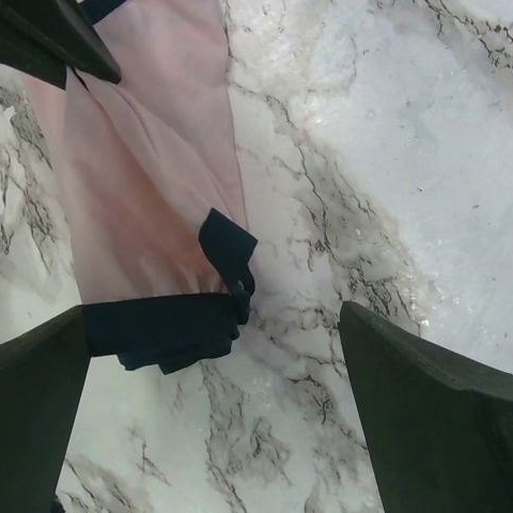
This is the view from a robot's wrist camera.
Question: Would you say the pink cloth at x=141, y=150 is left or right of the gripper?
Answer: left

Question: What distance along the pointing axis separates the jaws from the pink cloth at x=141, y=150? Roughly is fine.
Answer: approx. 0.03 m

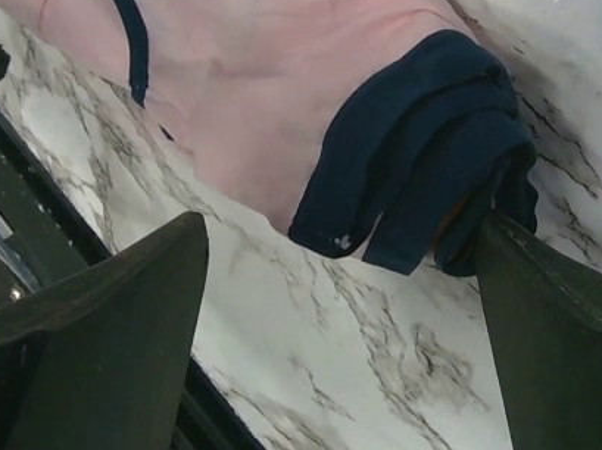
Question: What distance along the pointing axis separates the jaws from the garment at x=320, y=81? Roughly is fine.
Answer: approx. 0.03 m

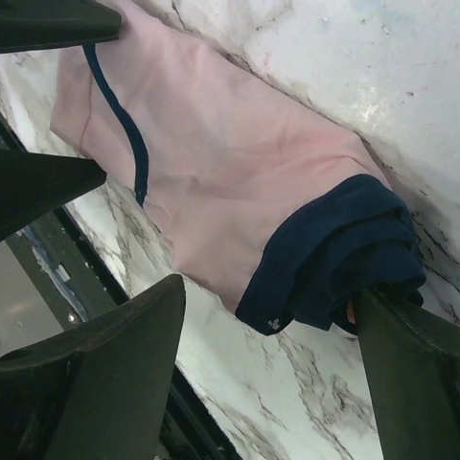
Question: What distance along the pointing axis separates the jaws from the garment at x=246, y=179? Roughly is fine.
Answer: approx. 0.03 m

